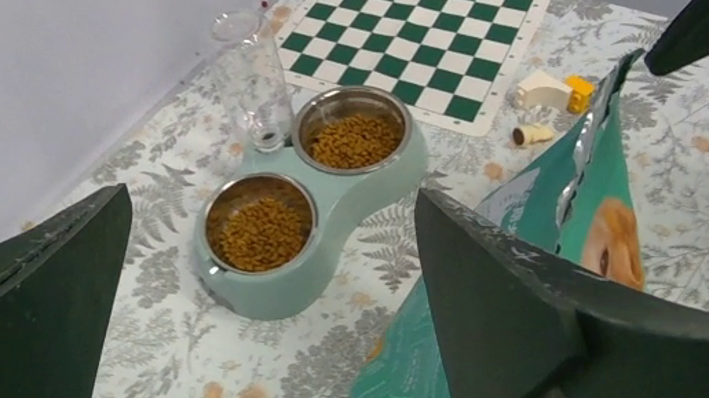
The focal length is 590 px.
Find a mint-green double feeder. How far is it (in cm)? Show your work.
Position in the image: (333, 196)
Opposite edges: (216, 297), (395, 98)
Size in pixels = √((395 - 216)² + (297 - 98)²) = 268 px
Actual size ≈ 29.9 cm
Distance = focal length × actual size / size in pixels = 590 × 29.9 / 268 = 65.8 cm
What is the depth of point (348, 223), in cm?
62.8
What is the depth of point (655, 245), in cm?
56.6
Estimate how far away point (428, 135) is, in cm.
70.6
